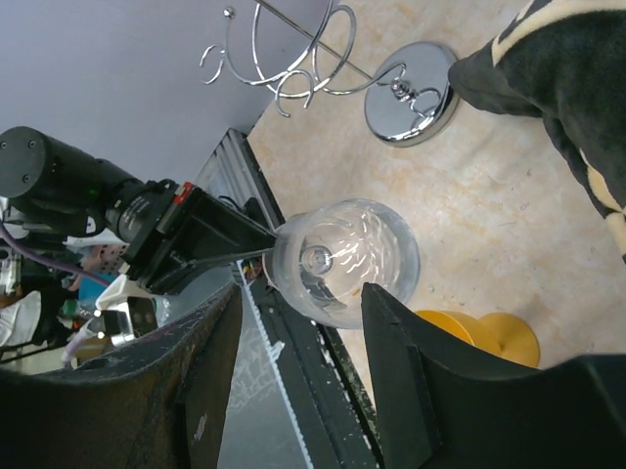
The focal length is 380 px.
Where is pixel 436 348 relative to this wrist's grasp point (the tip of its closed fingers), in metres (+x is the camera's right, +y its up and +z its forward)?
(0.031, -0.004, -0.065)

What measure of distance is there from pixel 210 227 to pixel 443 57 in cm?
37.8

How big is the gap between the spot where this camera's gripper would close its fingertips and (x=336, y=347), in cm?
46.2

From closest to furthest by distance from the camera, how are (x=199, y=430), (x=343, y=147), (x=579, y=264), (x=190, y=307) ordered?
(x=199, y=430)
(x=579, y=264)
(x=343, y=147)
(x=190, y=307)

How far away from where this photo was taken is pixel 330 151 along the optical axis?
64.8cm

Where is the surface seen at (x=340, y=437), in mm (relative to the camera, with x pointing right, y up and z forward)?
(41, -290, 553)

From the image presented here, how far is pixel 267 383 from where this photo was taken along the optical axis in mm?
677

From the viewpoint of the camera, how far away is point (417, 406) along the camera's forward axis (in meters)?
0.077

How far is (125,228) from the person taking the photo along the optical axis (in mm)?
343

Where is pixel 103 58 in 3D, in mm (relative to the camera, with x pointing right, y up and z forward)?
(-369, 316, 667)

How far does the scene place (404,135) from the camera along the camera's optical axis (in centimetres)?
52.2

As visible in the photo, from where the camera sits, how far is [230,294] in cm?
12.7

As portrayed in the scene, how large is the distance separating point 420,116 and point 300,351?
0.403 metres

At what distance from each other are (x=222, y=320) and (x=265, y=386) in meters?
0.617

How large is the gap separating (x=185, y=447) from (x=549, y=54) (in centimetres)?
33.6

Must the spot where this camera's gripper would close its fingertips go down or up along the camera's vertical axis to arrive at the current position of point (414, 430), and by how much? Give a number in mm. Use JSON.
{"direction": "down", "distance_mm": 20}

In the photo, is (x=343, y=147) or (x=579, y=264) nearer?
(x=579, y=264)

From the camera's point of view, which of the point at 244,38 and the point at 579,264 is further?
the point at 244,38

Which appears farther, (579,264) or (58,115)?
(58,115)

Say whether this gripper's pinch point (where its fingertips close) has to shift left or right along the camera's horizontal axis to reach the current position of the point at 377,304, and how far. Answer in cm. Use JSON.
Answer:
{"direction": "right", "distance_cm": 2.4}

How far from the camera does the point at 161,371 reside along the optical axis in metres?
0.069

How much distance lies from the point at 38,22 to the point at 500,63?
67.0 cm

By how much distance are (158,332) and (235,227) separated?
24.4 centimetres

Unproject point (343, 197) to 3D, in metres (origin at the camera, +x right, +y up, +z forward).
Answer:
(0.049, 0.064, 0.614)

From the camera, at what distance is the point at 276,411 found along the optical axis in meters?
0.653

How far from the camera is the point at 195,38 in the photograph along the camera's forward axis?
70.3 centimetres

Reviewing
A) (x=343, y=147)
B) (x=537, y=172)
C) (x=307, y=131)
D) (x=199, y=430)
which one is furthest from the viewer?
(x=307, y=131)
